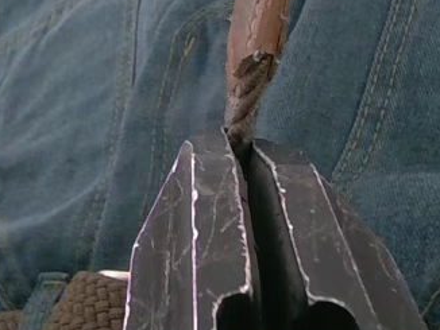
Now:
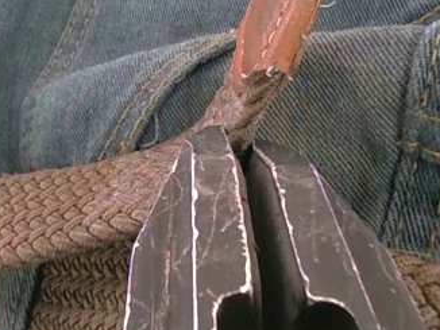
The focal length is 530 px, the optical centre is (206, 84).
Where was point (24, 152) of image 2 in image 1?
hidden
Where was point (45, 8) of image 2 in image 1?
[334, 97]
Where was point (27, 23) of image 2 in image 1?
[317, 112]
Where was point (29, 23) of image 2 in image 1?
[319, 112]
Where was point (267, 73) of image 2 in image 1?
moved
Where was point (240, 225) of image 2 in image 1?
on the gripper
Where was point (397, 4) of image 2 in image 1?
out of view
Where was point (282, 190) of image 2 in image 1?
on the gripper
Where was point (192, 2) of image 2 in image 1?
out of view
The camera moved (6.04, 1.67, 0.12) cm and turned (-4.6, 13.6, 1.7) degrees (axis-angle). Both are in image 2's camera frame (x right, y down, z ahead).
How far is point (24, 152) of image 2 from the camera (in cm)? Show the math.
In image 1: hidden, so can't triangulate
Depth ≈ 16.7 cm
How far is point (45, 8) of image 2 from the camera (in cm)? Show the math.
In image 1: (334, 97)
Lens distortion: small
Without the rotation = (334, 97) rotated by (4.6, -13.6, -1.7) degrees = (206, 53)
Parallax in x = 206 - 45 = 161 px
Pixels from centre = 206 - 206 = 0 px
Depth = (focal length × move right - pixels from centre × move ahead) / parallax = (530 × 6.04 - 0 × 0.12) / 161 = (3201.2 - 0) / 161 = 3201.2 / 161 = 19.9 cm
